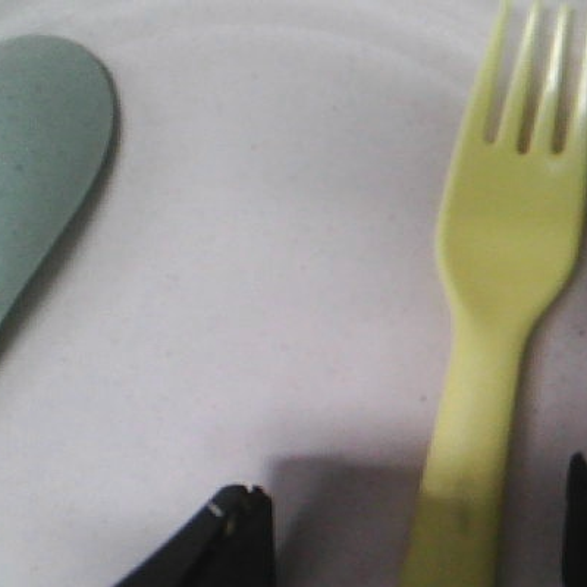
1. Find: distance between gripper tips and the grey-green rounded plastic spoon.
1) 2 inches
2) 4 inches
2)
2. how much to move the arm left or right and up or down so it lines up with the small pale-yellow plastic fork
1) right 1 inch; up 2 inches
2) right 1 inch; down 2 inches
1)
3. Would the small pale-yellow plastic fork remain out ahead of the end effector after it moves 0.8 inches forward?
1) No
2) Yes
2)
